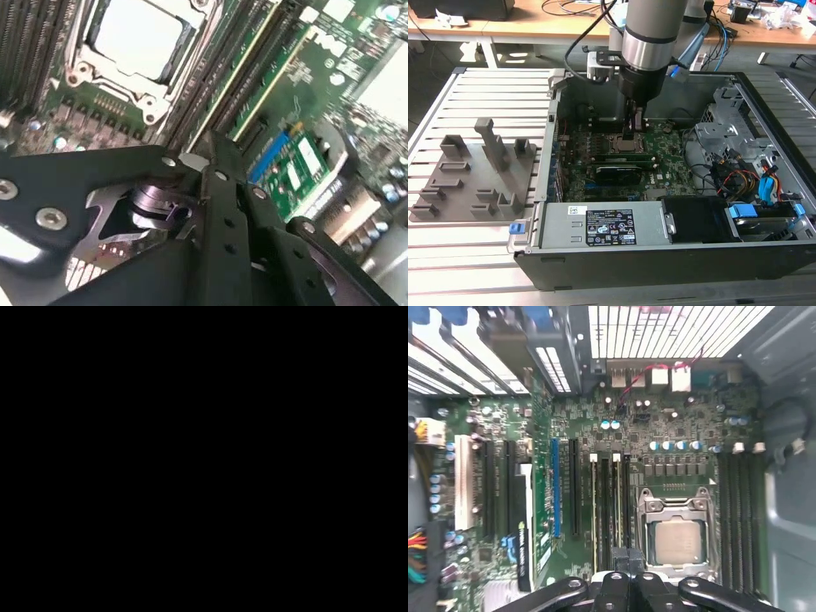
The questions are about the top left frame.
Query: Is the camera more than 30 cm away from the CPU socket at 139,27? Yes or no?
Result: no
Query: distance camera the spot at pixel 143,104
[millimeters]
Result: The depth is 231 mm.
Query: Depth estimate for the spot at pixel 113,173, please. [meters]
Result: The spot at pixel 113,173 sits about 0.099 m away.
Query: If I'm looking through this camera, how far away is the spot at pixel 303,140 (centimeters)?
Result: About 21.5 cm from the camera.
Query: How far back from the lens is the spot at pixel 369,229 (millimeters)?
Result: It's about 277 mm away.
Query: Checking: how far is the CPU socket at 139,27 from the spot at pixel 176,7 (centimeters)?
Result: Roughly 2.4 cm.
